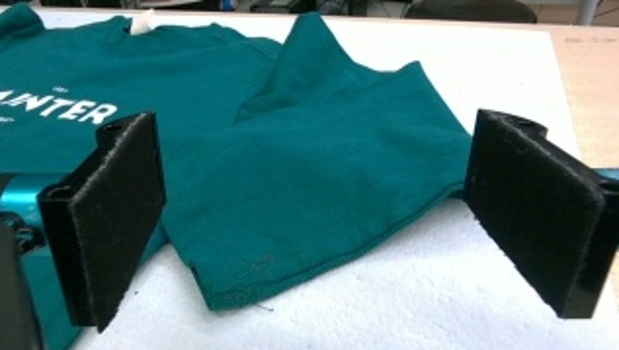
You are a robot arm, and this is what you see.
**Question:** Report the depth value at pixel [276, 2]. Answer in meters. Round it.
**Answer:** Approximately 1.55 meters

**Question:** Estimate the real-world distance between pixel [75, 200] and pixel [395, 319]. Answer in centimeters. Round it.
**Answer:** Approximately 12 centimeters

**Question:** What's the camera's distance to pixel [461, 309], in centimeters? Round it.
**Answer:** Approximately 15 centimeters

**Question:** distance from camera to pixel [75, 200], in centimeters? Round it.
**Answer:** Approximately 7 centimeters

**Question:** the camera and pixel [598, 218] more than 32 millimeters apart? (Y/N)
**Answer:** Y

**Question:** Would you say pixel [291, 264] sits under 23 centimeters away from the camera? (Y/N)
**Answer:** Y

